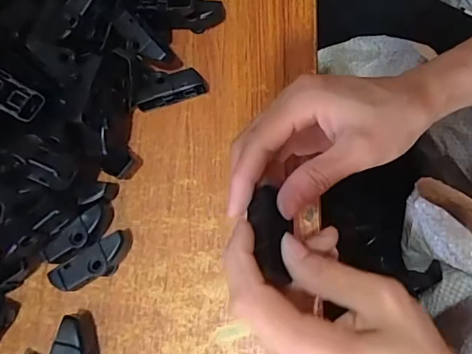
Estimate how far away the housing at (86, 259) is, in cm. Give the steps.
Edge pixels: (50, 283), (132, 237)
Actual size ~ 5.7 cm
Size in the image = sqrt((132 - 50)**2 + (283 - 237)**2) = 94 px
Focal length ~ 460 px
Depth = focal length * actual size / size in the image = 460 * 5.7 / 94 = 27.9 cm
